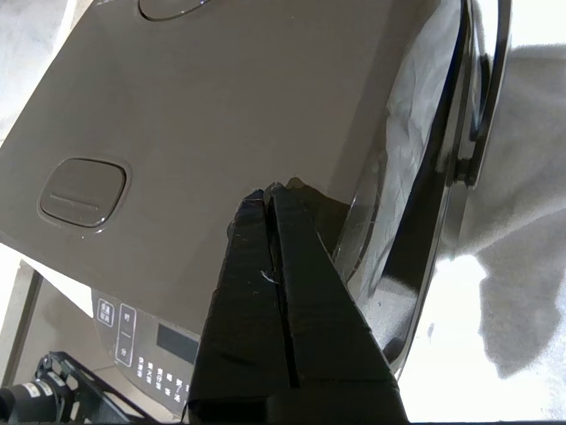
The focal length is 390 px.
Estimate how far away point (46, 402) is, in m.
0.572
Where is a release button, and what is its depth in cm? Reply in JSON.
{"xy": [85, 191], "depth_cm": 22.0}
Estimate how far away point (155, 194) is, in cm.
19.4
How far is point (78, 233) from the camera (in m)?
0.210
